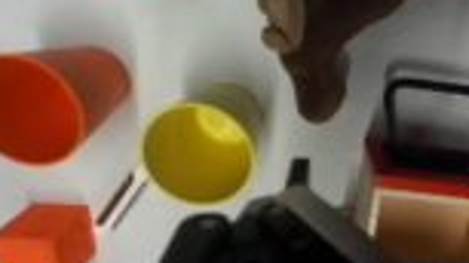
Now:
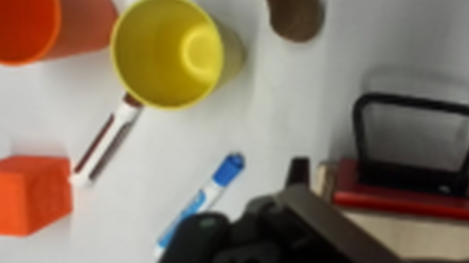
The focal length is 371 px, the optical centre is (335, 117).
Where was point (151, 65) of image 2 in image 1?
[174, 144]
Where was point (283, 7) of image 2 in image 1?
[310, 97]
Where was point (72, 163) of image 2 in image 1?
[92, 214]
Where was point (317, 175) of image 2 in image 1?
hidden
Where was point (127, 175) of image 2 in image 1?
[148, 222]
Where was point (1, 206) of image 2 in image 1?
out of view
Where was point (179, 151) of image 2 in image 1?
hidden
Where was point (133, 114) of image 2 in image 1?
hidden
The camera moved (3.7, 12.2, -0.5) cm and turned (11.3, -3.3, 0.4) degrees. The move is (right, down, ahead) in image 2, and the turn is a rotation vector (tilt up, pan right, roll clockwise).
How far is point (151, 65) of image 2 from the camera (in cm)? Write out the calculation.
In image 1: (174, 144)
Lens distortion: small
Without the rotation = (174, 144) rotated by (-11.3, 3.3, -0.4) degrees = (194, 219)
Disparity in y = 219 − 65 = 154 px
Pixels from centre = 219 − 117 = 102 px
Depth = (focal length × move down − pixels from centre × move ahead) ÷ disparity = (371 × 12.2 − 102 × (-0.5)) ÷ 154 = (4526.2 − (-51)) ÷ 154 = 4577.2 ÷ 154 = 29.7 cm
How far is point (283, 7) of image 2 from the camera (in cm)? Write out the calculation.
In image 1: (310, 97)
Lens distortion: small
Without the rotation = (310, 97) rotated by (-11.3, 3.3, -0.4) degrees = (331, 171)
Disparity in y = 171 − 7 = 164 px
Pixels from centre = 171 − 117 = 54 px
Depth = (focal length × move down − pixels from centre × move ahead) ÷ disparity = (371 × 12.2 − 54 × (-0.5)) ÷ 164 = (4526.2 − (-27)) ÷ 164 = 4553.2 ÷ 164 = 27.8 cm
